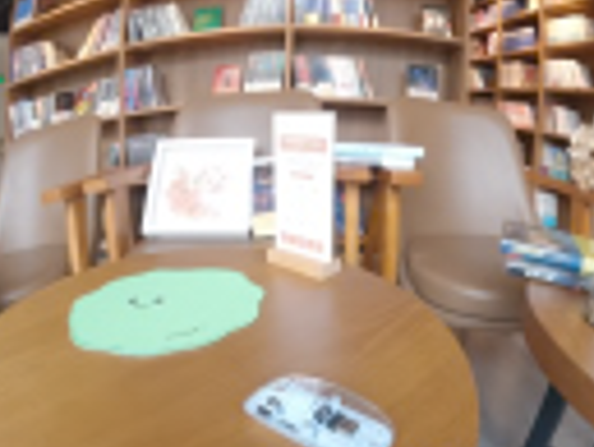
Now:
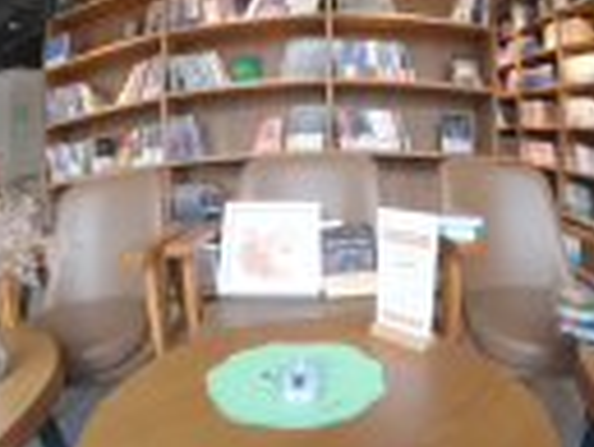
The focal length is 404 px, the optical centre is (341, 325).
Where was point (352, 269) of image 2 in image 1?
hidden
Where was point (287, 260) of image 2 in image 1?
[217, 198]
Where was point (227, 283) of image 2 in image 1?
[153, 223]
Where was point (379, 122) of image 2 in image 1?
[340, 69]
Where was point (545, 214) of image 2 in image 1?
[508, 158]
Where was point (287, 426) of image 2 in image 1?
[128, 353]
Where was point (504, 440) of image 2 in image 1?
[396, 384]
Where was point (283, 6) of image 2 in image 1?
out of view
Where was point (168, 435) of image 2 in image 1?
[14, 362]
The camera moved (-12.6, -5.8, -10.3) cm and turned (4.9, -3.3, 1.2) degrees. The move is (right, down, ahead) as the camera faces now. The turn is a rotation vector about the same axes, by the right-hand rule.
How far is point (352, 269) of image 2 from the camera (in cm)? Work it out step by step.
In image 1: hidden, so can't triangulate
Estimated depth ≈ 115.3 cm
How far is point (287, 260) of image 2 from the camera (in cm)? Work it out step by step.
In image 1: (217, 198)
Lens distortion: too large to triangulate
Estimated depth ≈ 117.1 cm
